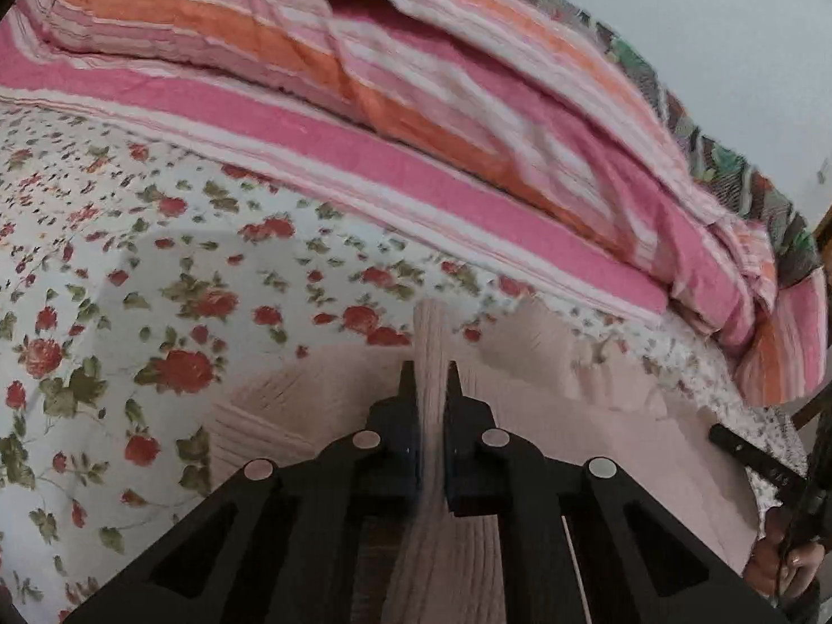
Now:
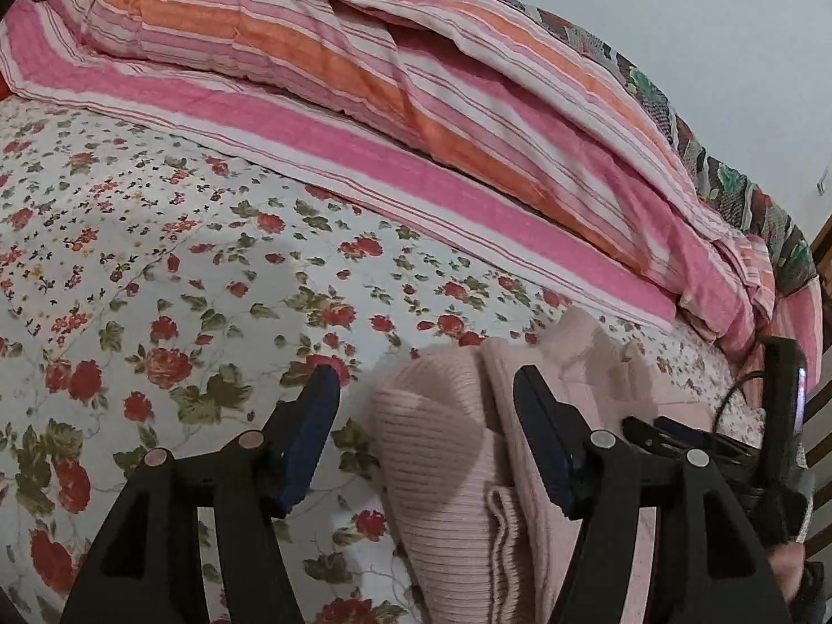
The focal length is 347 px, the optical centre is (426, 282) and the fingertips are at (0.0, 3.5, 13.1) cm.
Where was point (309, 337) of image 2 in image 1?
[176, 330]
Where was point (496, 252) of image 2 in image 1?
[441, 233]
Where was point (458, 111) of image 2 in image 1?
[399, 77]
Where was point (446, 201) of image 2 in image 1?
[383, 177]
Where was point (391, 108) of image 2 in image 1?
[327, 79]
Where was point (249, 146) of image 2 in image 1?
[174, 129]
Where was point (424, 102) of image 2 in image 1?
[360, 70]
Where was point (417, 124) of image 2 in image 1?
[354, 95]
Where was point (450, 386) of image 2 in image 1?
[325, 395]
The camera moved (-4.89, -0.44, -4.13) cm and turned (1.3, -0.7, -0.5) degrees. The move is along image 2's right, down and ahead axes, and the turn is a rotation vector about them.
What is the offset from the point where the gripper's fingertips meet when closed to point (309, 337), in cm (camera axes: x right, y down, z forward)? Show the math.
In image 1: (176, 330)
Lens distortion: too large to triangulate
Depth by eye ≈ 16.3 cm
Right of the camera ≈ -5.8 cm
Down from the camera ≈ 2.7 cm
Offset = (right, down, depth) - fingertips = (-5.8, 2.7, 16.3) - (0.0, 3.5, 13.1) = (-5.8, -0.8, 3.2) cm
Between the fingers? no
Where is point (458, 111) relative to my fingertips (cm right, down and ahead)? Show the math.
In image 1: (399, 77)
Lens distortion: too large to triangulate
Depth by eye ≈ 30.2 cm
Right of the camera ≈ 3.1 cm
Down from the camera ≈ -16.4 cm
Offset = (right, down, depth) - fingertips = (3.1, -16.4, 30.2) - (0.0, 3.5, 13.1) = (3.1, -19.9, 17.1) cm
Between the fingers? no
